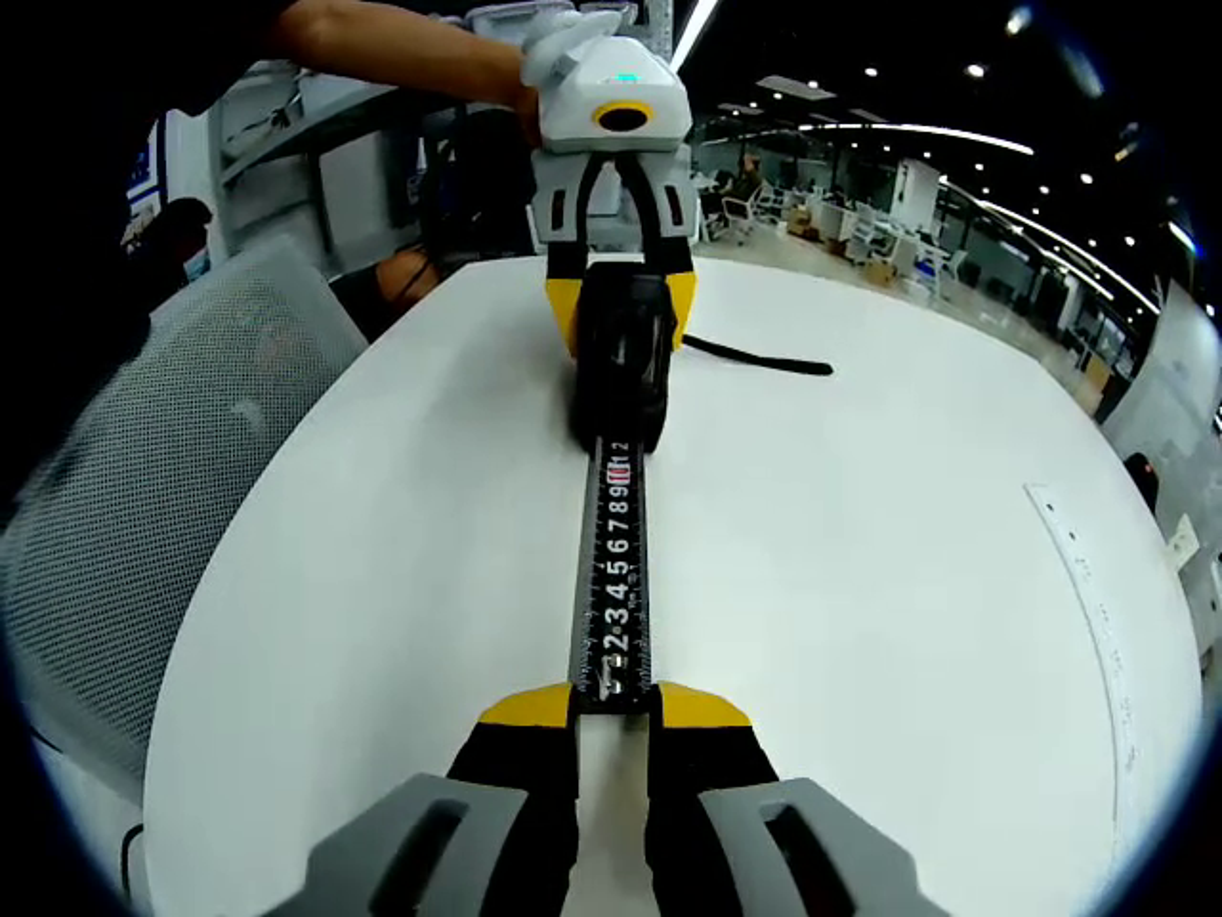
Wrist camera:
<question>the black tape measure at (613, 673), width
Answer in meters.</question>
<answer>Approx. 0.025 meters</answer>
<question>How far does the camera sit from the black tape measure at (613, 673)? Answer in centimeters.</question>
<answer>Approx. 12.2 centimeters</answer>
